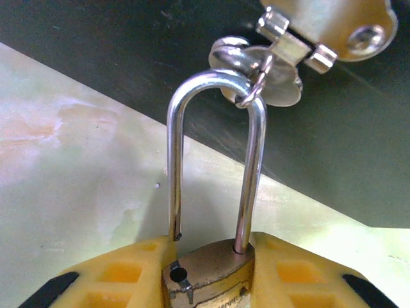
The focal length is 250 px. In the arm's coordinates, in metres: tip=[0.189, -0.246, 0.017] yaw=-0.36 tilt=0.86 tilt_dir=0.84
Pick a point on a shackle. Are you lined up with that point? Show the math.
Shackle: pixel (254, 167)
Spot straight below the gripper: (207, 232)
Error right in the image: about 0.000 m
Error up in the image: about 0.019 m
Image right, in the arm's axes = (cos(yaw), sin(yaw)) = (cos(-0.36), sin(-0.36)) = (0.936, -0.352)
Image up, in the arm's axes = (-sin(yaw), cos(yaw)) = (0.352, 0.936)
Move = error right * image right + error up * image up = 0.000 * (0.936, -0.352) + 0.019 * (0.352, 0.936) = (0.007, 0.018) m
Target = tip + move = (0.189, -0.246) + (0.007, 0.018) = (0.196, -0.228) m
Distance to move = sqrt(0.007^2 + 0.018^2) = 0.019 m
Lined up (within 0.02 m)? 0.019 < 0.02, so yes
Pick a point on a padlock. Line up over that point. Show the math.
Padlock: pixel (211, 270)
Spot straight below the gripper: (207, 232)
Error right in the image: about -0.008 m
Error up in the image: about -0.009 m
Image right, in the arm's axes = (cos(yaw), sin(yaw)) = (cos(-0.36), sin(-0.36)) = (0.936, -0.352)
Image up, in the arm's axes = (-sin(yaw), cos(yaw)) = (0.352, 0.936)
Move = error right * image right + error up * image up = -0.008 * (0.936, -0.352) + (-0.009) * (0.352, 0.936) = (-0.011, -0.006) m
Target = tip + move = (0.189, -0.246) + (-0.011, -0.006) = (0.178, -0.252) m
Distance to move = sqrt((-0.011)^2 + (-0.006)^2) = 0.013 m
Lined up to begin with (within 0.02 m)? 0.013 < 0.02, so yes
